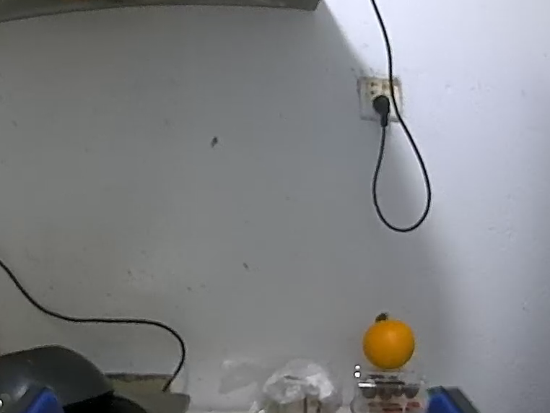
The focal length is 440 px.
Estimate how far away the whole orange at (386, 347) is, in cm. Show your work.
Real size: about 9.5 cm
Endpoints: (376, 369), (400, 320)
Size in pixels = sqrt((400 - 376)^2 + (369 - 320)^2) = 55 px
Distance from the camera = focal length * real size / size in pixels = 440 * 9.5 / 55 = 76.0 cm
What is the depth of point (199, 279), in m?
0.854
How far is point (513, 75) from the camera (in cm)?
82.9
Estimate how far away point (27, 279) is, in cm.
83.9
